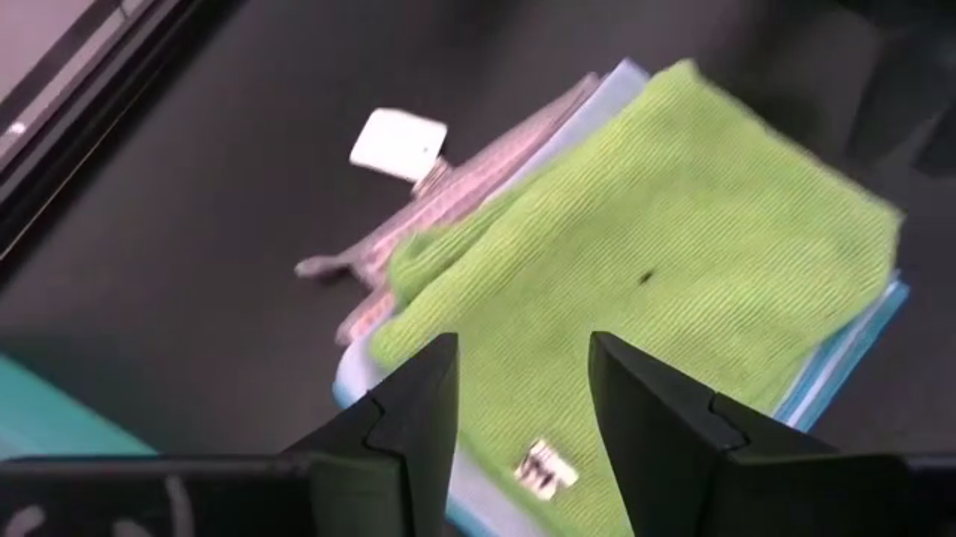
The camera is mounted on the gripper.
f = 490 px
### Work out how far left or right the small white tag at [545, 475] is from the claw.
That's 15 millimeters to the right.

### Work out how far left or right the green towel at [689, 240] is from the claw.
That's 83 millimeters to the right.

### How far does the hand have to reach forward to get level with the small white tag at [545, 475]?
The small white tag at [545, 475] is 56 millimeters ahead.

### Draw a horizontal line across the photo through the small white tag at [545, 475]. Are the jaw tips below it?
No.

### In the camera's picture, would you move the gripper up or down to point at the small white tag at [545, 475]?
Move the hand down.

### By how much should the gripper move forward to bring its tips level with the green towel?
About 114 millimeters.

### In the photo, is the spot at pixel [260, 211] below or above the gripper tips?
In the photo, the spot at pixel [260, 211] is above the gripper tips.

